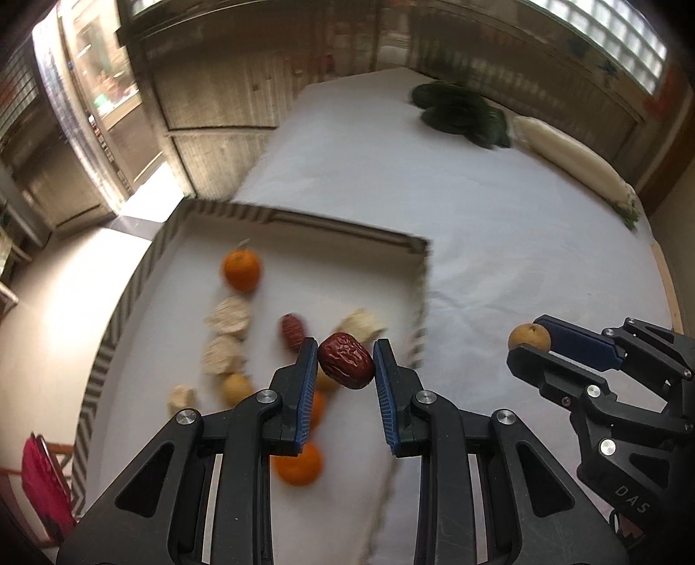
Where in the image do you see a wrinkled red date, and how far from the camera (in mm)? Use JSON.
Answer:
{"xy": [346, 360], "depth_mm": 111}

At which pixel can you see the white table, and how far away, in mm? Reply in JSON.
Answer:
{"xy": [500, 244], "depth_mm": 240}

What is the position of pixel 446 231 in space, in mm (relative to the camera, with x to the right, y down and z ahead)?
(99, -51, 243)

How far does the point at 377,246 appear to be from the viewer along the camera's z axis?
0.678 feet

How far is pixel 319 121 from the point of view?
0.34 m

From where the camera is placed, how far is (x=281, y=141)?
318mm

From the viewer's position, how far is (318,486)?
138 mm

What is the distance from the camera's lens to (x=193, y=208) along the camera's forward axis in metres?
0.21

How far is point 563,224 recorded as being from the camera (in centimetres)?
26.6

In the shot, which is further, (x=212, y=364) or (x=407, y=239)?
(x=407, y=239)

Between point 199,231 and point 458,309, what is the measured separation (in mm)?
240

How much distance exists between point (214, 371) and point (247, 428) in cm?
10.7

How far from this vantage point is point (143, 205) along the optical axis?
1302 mm

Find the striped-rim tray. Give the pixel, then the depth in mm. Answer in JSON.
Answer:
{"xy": [330, 222], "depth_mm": 200}

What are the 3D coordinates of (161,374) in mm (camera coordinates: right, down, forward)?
(-142, 71, 164)

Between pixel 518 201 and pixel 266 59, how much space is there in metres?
0.65

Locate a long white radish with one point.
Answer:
(574,163)

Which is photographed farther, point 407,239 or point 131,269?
point 131,269

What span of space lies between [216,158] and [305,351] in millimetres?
981

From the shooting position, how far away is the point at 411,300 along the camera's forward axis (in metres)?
0.20

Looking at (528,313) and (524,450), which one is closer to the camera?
(524,450)
